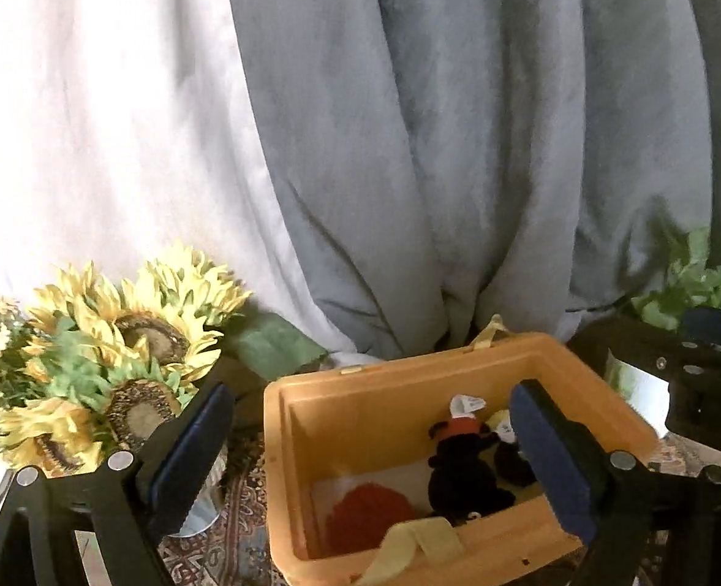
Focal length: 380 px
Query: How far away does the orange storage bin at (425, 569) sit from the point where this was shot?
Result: around 16.8 cm
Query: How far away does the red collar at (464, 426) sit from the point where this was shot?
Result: around 33.8 cm
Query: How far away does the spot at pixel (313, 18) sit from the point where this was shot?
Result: around 26.0 cm
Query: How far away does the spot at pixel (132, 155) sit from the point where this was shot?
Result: around 30.1 cm
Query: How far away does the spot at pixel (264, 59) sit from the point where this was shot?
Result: around 31.2 cm
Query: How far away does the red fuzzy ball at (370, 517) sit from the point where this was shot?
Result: around 28.2 cm
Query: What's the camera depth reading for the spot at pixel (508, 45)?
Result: around 30.9 cm
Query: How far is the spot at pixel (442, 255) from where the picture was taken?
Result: around 39.2 cm
